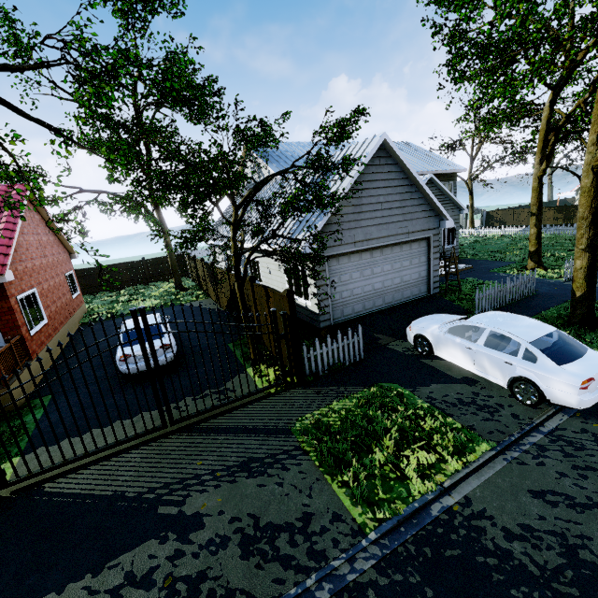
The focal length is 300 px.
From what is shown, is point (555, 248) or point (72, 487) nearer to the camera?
point (72, 487)

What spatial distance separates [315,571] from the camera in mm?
3973

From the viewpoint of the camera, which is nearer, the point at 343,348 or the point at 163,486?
the point at 163,486

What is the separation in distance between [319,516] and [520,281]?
493 inches

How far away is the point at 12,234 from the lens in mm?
10102

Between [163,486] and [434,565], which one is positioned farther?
[163,486]

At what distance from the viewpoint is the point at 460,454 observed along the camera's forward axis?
5.50 meters

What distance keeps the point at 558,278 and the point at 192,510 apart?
18032 mm

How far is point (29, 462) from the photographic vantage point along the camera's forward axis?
6414 mm

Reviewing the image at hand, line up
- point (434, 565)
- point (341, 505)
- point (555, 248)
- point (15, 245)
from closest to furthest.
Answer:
1. point (434, 565)
2. point (341, 505)
3. point (15, 245)
4. point (555, 248)

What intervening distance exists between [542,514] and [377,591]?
105 inches

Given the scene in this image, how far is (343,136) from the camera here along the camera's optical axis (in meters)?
9.17

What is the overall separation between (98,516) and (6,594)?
1.19m

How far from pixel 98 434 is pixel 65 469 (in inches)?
38.7

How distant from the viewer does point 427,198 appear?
11562mm

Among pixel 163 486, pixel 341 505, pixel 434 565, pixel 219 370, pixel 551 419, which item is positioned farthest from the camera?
pixel 219 370

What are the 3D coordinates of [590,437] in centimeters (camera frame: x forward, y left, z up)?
(552, -538, -256)

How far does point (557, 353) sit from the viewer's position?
6.46 m

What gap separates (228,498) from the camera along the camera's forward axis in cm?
507

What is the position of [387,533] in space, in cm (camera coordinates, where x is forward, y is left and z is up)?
(434, -128, -340)

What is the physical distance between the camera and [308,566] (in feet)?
13.2

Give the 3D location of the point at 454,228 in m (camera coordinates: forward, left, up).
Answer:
(20.09, -10.46, 4.74)

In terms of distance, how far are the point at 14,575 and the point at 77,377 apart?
6.72 m
